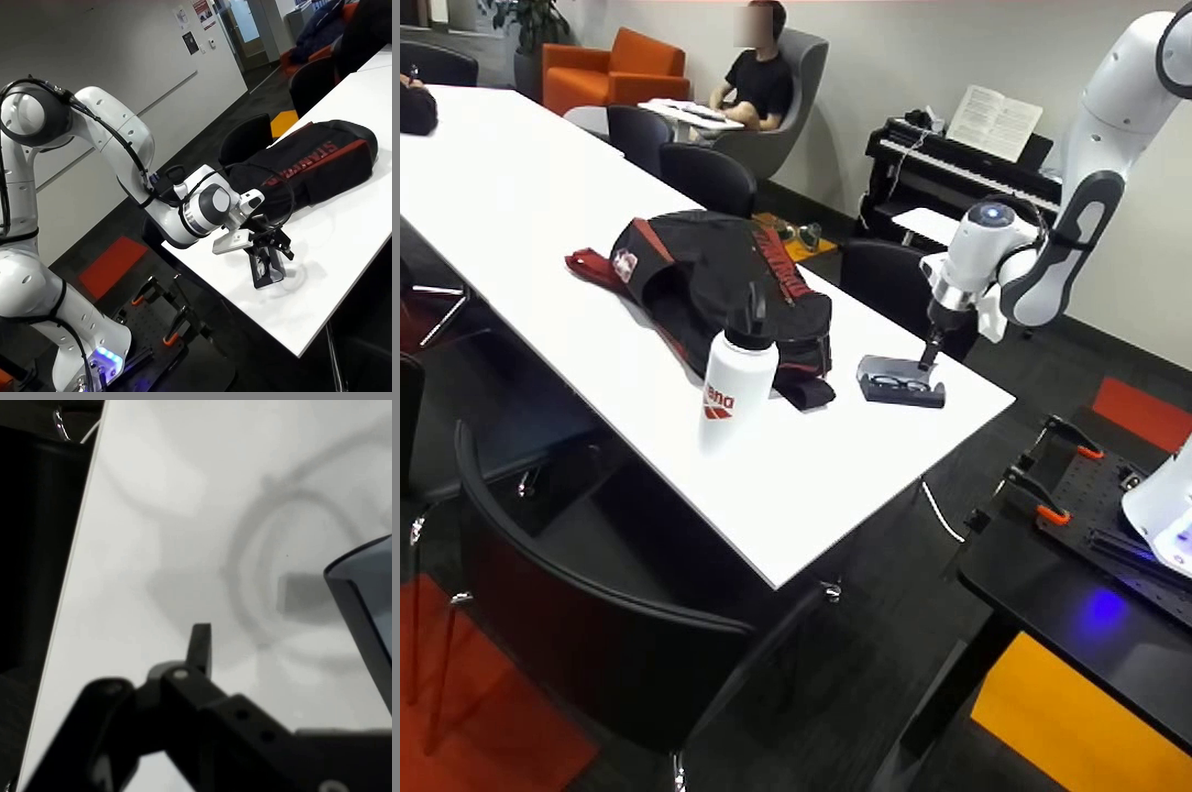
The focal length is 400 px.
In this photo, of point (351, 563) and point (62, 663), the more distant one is point (62, 663).
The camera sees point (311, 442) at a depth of 18.4 centimetres.
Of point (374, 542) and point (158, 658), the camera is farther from point (158, 658).
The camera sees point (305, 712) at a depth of 23.4 centimetres.
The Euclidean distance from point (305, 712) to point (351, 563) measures 9.6 centimetres.
